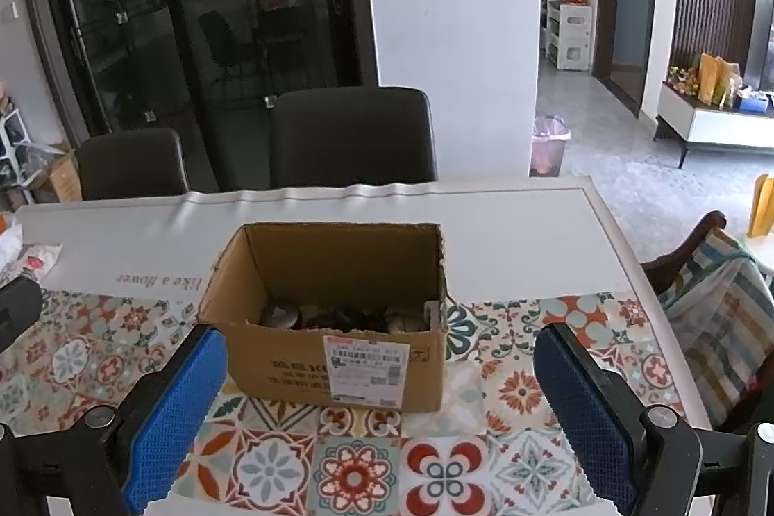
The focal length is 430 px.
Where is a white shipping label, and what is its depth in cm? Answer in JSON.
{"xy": [367, 371], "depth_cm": 38.3}
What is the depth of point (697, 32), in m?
1.90
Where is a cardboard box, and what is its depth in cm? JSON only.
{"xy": [329, 265], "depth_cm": 50.2}
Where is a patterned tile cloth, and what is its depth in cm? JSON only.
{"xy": [491, 456], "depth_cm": 38.1}
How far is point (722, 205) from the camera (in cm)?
173.7
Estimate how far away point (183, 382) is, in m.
0.09
